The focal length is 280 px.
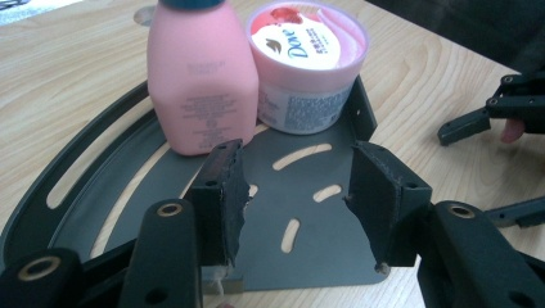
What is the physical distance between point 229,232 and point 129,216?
140 mm

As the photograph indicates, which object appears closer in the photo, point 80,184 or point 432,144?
point 80,184

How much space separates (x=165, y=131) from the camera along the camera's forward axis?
196 millimetres

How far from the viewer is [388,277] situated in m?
0.182

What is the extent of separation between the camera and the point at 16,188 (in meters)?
0.198

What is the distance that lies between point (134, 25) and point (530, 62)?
47.75 inches

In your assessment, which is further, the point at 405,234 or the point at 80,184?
the point at 80,184

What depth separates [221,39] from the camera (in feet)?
0.504

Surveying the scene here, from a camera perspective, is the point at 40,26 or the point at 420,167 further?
the point at 40,26

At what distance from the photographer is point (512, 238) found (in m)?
0.206

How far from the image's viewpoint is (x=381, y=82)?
0.300m

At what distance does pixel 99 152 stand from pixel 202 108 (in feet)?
0.340

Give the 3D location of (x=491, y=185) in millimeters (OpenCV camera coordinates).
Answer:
(185, 26, 233)

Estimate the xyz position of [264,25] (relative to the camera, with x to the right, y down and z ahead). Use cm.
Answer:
(-0.7, -10.0, 21.5)

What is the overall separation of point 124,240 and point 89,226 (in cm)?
2.6

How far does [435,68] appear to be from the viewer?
0.324m

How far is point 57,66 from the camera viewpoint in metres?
0.275
